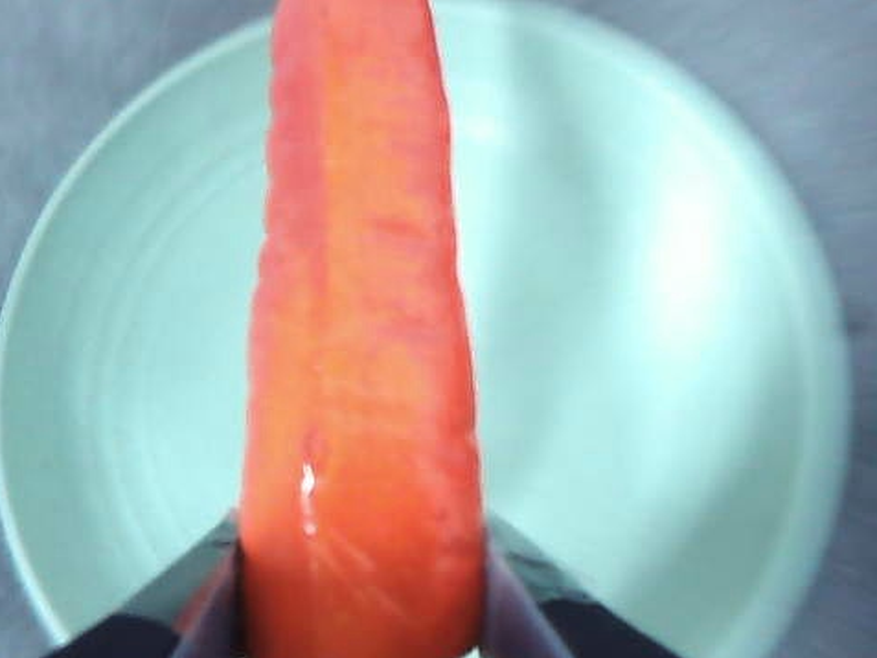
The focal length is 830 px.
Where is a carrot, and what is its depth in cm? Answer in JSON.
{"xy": [361, 500], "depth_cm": 11.0}
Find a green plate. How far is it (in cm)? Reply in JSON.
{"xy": [660, 357], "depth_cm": 21.0}
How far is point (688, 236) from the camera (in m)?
0.21
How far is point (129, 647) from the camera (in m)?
0.09
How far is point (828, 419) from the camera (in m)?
0.21
